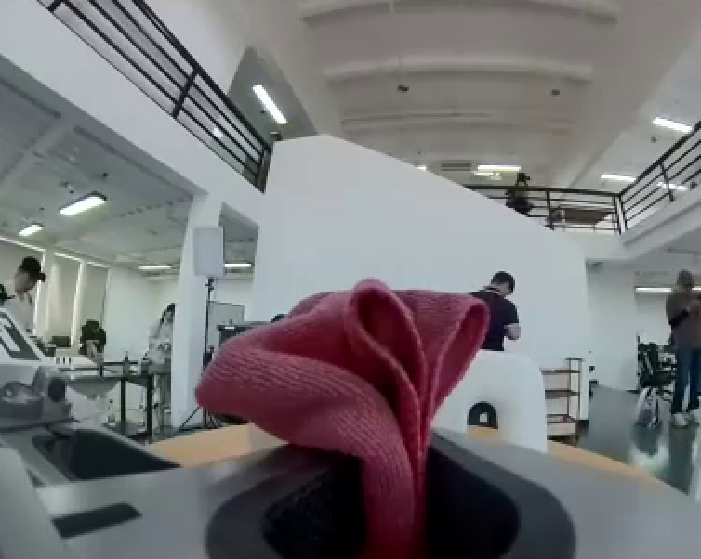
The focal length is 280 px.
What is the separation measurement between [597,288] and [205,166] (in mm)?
6745

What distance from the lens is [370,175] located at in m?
3.309

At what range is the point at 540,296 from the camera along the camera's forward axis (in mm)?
2516

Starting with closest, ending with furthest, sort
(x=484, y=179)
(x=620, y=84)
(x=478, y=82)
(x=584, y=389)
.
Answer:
(x=584, y=389), (x=620, y=84), (x=478, y=82), (x=484, y=179)

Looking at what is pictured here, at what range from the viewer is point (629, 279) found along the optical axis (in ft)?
13.607

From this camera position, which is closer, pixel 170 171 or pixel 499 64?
pixel 170 171

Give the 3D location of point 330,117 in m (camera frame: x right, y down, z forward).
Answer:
(-0.517, -3.461, 5.651)

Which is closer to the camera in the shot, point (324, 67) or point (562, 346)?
point (562, 346)

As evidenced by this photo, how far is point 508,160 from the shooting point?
678.2cm

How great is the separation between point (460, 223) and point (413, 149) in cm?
518.8

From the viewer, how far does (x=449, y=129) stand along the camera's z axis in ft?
20.468

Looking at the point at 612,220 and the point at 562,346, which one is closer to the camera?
the point at 562,346

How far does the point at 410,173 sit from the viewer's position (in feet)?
10.446

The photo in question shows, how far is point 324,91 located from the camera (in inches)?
207.30

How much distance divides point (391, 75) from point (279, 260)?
462.2cm

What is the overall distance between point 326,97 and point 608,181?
766.5 centimetres

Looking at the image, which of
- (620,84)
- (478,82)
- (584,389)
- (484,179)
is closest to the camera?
(584,389)

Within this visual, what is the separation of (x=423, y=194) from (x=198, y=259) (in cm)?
238.0

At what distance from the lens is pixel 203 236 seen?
220.6 cm

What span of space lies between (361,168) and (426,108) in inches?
151.78

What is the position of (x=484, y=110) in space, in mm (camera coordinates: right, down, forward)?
(2924, -3932, 5427)

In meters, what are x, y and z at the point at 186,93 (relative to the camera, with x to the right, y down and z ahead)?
(-1.746, -1.905, 2.498)

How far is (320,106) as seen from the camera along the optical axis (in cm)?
522.0
